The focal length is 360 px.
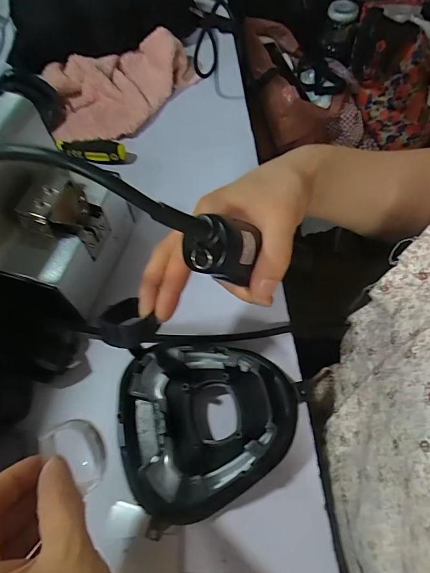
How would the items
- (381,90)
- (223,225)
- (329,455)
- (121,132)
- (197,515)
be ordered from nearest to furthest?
(223,225)
(197,515)
(329,455)
(121,132)
(381,90)

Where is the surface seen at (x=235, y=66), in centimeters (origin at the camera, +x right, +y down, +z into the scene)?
(3.1, -33.2, 54.5)

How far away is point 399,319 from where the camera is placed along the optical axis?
0.823 feet

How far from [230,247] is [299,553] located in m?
0.234

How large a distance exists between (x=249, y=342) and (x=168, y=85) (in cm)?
37.2

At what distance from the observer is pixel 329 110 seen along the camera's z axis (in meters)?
0.810

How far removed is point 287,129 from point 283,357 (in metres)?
0.613

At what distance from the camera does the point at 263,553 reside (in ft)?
0.882

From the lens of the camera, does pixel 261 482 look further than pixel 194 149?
No

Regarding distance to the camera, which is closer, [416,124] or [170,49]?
[170,49]

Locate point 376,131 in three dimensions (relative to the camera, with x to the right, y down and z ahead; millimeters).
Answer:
(391, -375, 878)

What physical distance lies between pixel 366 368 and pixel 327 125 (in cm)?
68.9

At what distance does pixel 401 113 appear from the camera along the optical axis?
0.834 meters

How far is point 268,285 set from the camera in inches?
9.70

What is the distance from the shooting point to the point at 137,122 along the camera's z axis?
466 mm

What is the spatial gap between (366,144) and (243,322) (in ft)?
2.155

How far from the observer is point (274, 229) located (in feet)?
0.793

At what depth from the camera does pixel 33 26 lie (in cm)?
50.3

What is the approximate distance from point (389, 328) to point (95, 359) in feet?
0.814

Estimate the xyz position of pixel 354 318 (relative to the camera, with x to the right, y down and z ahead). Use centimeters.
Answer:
(11.4, 2.6, 29.6)

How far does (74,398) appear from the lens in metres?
0.324

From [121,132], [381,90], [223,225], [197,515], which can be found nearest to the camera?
[223,225]

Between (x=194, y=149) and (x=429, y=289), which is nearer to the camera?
(x=429, y=289)
